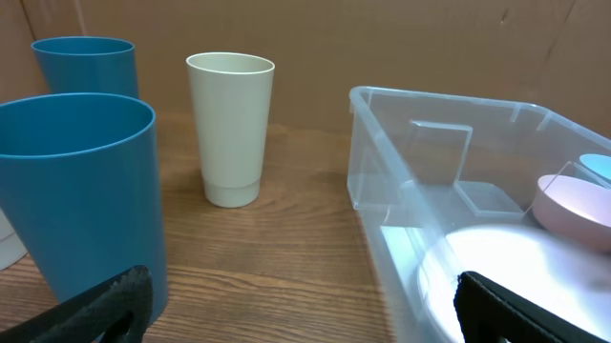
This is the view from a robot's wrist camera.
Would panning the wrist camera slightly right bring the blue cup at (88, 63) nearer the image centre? no
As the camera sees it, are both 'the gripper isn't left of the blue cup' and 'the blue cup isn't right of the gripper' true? yes
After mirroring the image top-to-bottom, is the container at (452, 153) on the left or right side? right
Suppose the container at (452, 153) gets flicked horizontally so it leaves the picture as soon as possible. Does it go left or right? right
